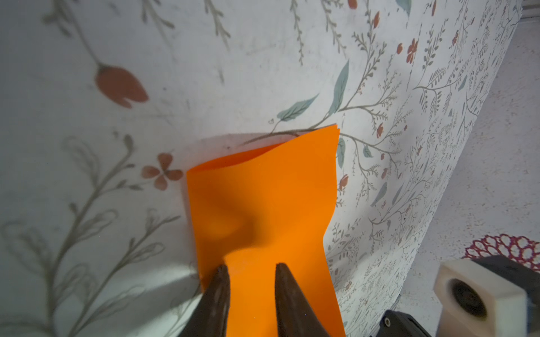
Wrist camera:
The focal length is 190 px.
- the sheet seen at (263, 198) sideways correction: 0.2 inches right
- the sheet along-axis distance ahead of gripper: 0.7 inches
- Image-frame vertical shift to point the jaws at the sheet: up
